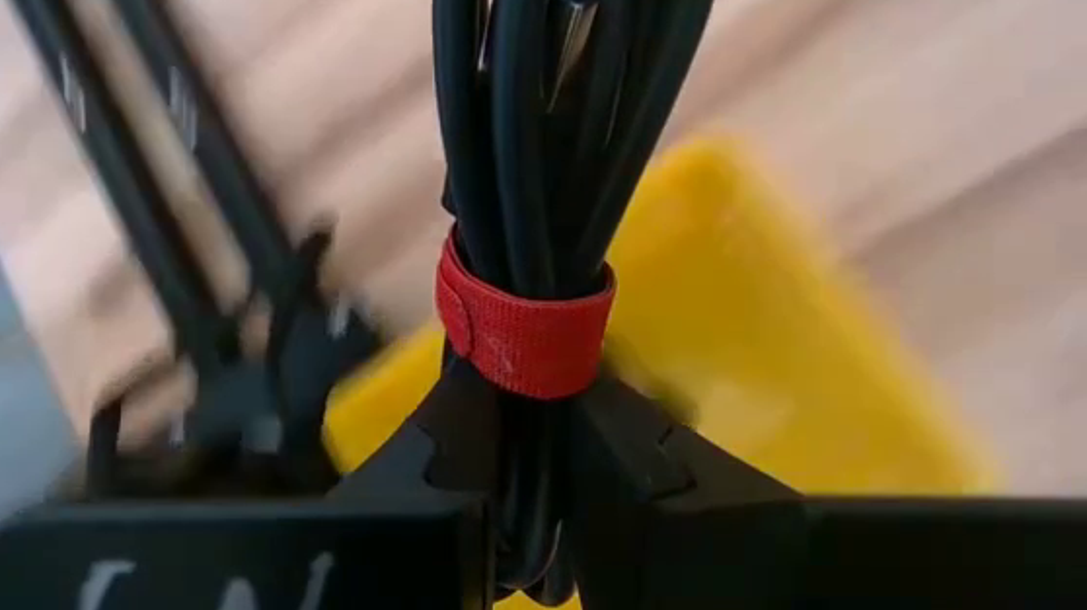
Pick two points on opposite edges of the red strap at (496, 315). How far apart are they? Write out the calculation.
Physical size ≈ 2.5 cm
Edges: (435, 302), (602, 339)
Apparent size = √((602 − 435)² + (339 − 302)²) = 171 px
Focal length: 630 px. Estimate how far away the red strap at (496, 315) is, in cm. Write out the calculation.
Depth = focal length × physical size / apparent size = 630 × 2.5 / 171 = 9.2 cm
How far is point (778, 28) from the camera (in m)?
0.229
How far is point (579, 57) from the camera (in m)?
0.083
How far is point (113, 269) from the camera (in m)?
0.333
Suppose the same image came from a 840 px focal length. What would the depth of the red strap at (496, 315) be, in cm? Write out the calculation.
Depth = focal length × physical size / apparent size = 840 × 2.5 / 171 = 12.3 cm
